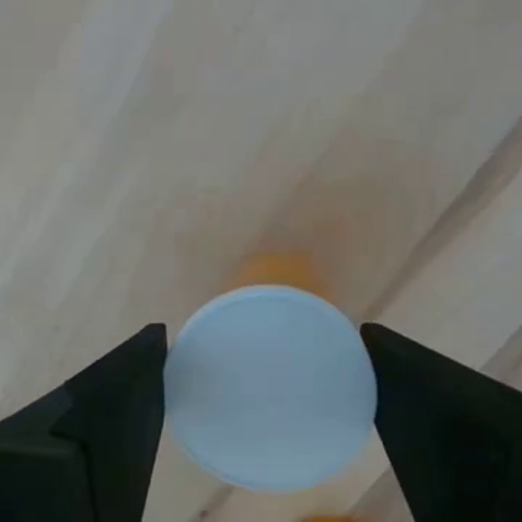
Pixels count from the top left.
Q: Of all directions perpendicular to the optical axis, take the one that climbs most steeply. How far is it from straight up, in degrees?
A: 79
